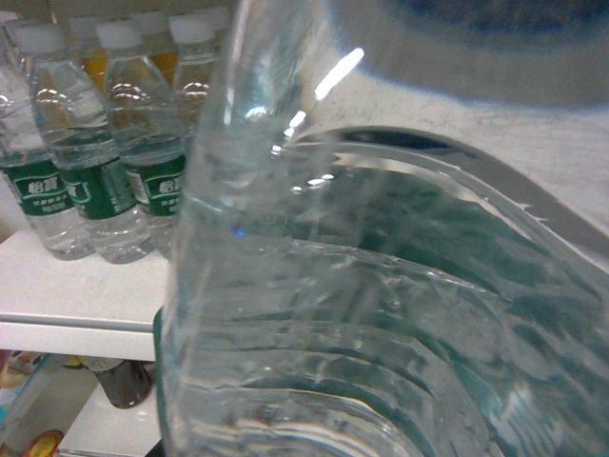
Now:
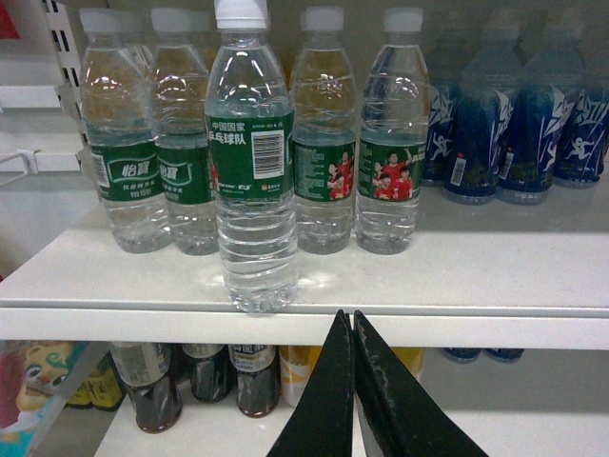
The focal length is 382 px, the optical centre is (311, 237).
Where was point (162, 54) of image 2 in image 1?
[37, 74]
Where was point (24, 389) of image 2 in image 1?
[6, 368]
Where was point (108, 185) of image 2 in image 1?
[20, 201]
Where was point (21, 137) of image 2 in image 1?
out of view
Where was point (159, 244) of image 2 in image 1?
[86, 251]
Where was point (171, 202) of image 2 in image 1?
[81, 216]
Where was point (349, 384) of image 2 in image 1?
on the gripper
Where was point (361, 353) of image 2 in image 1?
on the gripper
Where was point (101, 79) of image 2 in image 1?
out of view
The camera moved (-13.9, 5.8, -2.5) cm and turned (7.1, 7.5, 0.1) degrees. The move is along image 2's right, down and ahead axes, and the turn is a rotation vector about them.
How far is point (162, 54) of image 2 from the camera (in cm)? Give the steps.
In image 1: (37, 74)
Lens distortion: small
Without the rotation = (37, 74) rotated by (-7.1, -7.5, -0.1) degrees = (-32, 114)
Parallax in x = -32 - 162 = -194 px
Pixels from centre = -32 - 311 = -343 px
Depth = (focal length · move right - pixels from centre · move ahead) / parallax = (382 · (-13.9) - (-343) · (-2.5)) / (-194) = (-5309.8 - 857.5) / (-194) = -6167.3 / (-194) = 31.8 cm
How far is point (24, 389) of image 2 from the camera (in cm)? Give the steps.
In image 1: (6, 368)
Lens distortion: small
Without the rotation = (6, 368) rotated by (-7.1, -7.5, -0.1) degrees = (-108, 446)
Parallax in x = -108 - 24 = -132 px
Pixels from centre = -108 - 311 = -419 px
Depth = (focal length · move right - pixels from centre · move ahead) / parallax = (382 · (-13.9) - (-419) · (-2.5)) / (-132) = (-5309.8 - 1047.5) / (-132) = -6357.3 / (-132) = 48.2 cm
